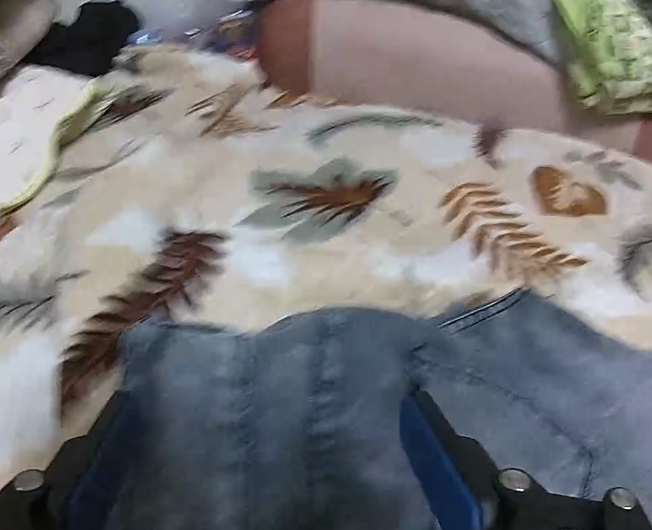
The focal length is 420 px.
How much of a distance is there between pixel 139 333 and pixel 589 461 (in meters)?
0.28

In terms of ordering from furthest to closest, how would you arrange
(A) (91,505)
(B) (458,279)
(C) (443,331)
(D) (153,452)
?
(B) (458,279) > (C) (443,331) > (D) (153,452) > (A) (91,505)

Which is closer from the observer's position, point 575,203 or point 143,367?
point 143,367

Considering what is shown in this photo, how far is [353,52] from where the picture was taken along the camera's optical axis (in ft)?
1.89

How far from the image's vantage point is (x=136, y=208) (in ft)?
0.90

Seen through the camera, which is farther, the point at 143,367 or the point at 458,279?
the point at 458,279

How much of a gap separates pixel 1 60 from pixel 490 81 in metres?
0.69

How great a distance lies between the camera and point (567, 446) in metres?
0.20

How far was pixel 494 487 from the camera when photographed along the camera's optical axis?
0.229ft

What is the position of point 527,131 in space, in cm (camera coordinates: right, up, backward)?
(33.4, 21.7, -59.5)

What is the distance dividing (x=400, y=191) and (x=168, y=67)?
407 millimetres

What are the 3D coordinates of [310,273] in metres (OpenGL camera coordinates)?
(-0.011, -0.006, -0.300)

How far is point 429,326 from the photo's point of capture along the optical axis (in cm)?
22.9

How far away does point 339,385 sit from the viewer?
7.29 inches

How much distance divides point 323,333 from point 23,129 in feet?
1.31

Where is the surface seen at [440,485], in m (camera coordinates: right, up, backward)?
(0.027, -0.048, -0.081)

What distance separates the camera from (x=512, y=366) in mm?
240

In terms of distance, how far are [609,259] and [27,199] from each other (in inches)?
23.56

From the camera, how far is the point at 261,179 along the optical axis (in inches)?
15.40

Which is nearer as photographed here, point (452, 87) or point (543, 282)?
point (543, 282)

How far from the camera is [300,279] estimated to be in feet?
0.97

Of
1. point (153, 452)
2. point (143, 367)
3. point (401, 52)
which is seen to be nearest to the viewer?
point (153, 452)

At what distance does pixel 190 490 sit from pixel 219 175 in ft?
0.99
